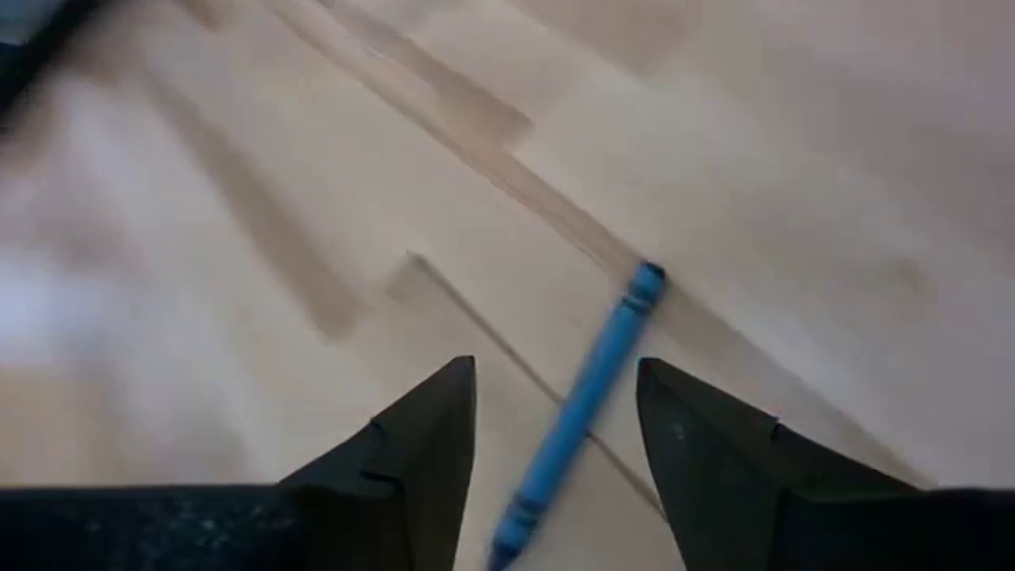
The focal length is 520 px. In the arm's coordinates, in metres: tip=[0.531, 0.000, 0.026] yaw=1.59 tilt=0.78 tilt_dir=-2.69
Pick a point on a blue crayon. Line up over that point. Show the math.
Blue crayon: at (622, 332)
Where the gripper would land: (594, 397)
Error right in the picture ≈ 0.009 m
Error up in the picture ≈ 0.016 m
Picture right, in the arm's axes = (cos(yaw), sin(yaw)) = (cos(1.59), sin(1.59)) = (-0.019, 1.000)
Picture up, in the arm's axes = (-sin(yaw), cos(yaw)) = (-1.000, -0.019)
Move = error right · picture right + error up · picture up = 0.009 · (-0.019, 1.000) + 0.016 · (-1.000, -0.019) = (-0.016, 0.009) m
Goal = tip + move = (0.531, 0.000) + (-0.016, 0.009) = (0.515, 0.009) m
Distance to move = √((-0.016)² + 0.009²) = 0.018 m
Already lined up (within 0.02 m)? 0.018 < 0.02, so yes
